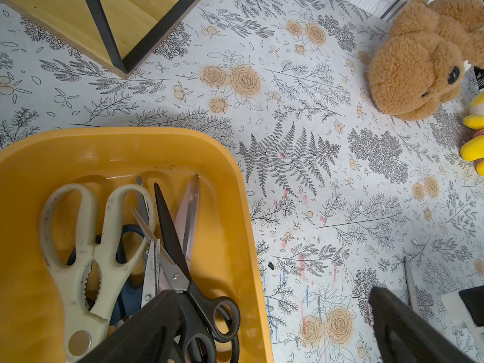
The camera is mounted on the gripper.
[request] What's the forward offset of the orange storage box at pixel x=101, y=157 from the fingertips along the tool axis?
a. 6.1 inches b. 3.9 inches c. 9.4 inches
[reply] b. 3.9 inches
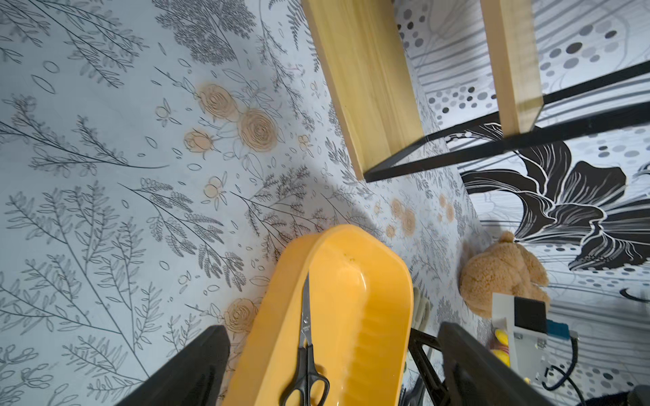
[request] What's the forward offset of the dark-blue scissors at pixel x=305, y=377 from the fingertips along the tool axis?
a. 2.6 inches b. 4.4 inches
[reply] a. 2.6 inches
